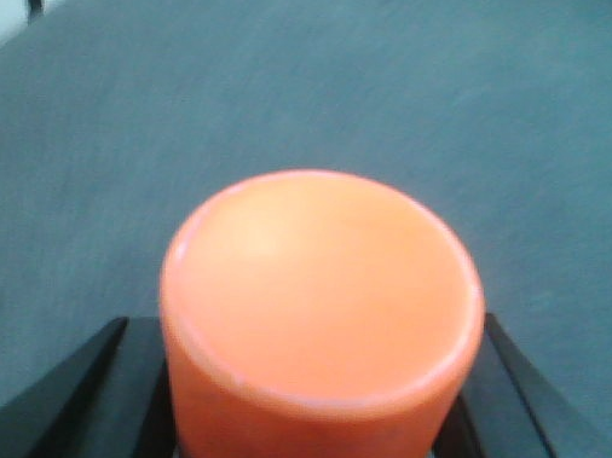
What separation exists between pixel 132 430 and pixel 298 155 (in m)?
0.193

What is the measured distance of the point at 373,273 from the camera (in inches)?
3.38

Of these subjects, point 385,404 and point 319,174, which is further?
point 319,174

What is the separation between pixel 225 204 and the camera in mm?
94

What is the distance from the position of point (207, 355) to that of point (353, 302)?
0.81 inches

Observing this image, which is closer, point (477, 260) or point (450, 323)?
point (450, 323)

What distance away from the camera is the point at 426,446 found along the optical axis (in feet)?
0.289

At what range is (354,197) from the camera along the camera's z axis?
0.318 feet

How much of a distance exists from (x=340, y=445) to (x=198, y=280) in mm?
28

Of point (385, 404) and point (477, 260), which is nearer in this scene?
point (385, 404)

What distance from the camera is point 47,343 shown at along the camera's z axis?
7.68 inches

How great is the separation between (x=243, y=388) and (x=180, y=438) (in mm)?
25

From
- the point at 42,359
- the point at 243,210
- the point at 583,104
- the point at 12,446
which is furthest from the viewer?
the point at 583,104

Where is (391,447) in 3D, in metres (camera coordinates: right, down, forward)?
(0.011, 0.028, 0.079)

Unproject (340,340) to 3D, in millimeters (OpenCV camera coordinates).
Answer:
(4, 14, 78)

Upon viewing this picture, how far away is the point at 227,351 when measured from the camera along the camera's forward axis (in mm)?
76

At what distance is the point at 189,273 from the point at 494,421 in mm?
46

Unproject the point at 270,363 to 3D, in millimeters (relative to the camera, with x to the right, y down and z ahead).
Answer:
(-4, 16, 75)

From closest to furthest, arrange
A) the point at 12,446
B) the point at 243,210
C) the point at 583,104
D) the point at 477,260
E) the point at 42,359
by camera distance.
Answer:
the point at 12,446 → the point at 243,210 → the point at 42,359 → the point at 477,260 → the point at 583,104

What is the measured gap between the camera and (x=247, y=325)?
0.078 m

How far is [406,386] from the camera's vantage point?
0.074m

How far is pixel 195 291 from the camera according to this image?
8.1cm
